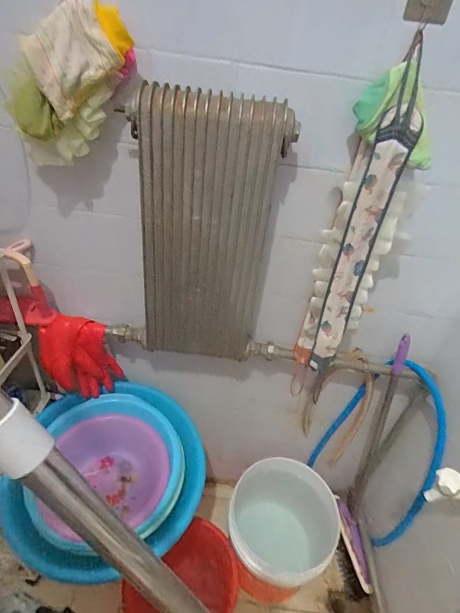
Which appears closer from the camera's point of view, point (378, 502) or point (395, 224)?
point (395, 224)

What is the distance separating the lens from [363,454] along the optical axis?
44.30 inches

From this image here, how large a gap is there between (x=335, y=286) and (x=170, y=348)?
16.77 inches

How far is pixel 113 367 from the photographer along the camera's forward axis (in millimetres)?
938

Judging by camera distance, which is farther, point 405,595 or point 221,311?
point 405,595

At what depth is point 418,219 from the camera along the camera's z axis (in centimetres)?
74.1

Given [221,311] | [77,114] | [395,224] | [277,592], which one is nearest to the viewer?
[77,114]

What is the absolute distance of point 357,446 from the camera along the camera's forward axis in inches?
43.91

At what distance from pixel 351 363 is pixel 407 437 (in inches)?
12.44

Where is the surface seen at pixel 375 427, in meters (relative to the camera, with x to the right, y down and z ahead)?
(0.432, 0.360, 1.050)

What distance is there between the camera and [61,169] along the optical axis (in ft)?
2.19

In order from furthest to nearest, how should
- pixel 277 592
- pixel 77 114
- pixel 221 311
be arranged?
pixel 277 592 → pixel 221 311 → pixel 77 114

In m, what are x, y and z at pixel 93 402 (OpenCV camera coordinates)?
(-0.367, 0.257, 0.948)

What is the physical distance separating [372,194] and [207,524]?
970 millimetres

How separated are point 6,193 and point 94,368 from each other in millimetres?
456

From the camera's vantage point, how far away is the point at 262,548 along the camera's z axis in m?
1.15

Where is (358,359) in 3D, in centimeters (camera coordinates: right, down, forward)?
(32.6, 13.5, 89.2)

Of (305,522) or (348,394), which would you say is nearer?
(348,394)

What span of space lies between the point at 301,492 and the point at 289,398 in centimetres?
33.0

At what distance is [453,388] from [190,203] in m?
0.74

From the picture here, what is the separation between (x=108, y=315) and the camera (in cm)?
103.9

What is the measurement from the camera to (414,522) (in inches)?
36.59

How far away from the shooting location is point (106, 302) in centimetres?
100.2
